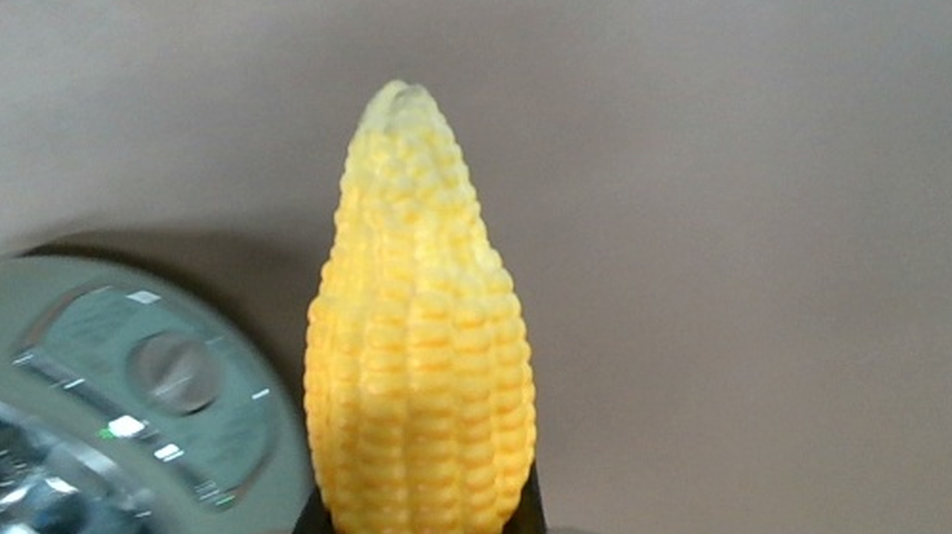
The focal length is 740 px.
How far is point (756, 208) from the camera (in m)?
0.362
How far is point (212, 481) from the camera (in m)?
0.325
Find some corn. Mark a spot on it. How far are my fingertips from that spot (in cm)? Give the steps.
Where the fingertips would meet: pixel (431, 491), depth ≈ 16.4 cm
Corn: pixel (418, 332), depth ≈ 11.9 cm
Ahead = object depth − fingertip depth = 11.9 − 16.4 = -4.5 cm
Right of the fingertips ≈ 0.1 cm
Down from the fingertips ≈ -4.2 cm
Straight-line distance = √(ahead² + right² + down²) = √((-4.5)² + 0.1² + (-4.2)²) = 6.2 cm
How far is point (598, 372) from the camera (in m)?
0.403
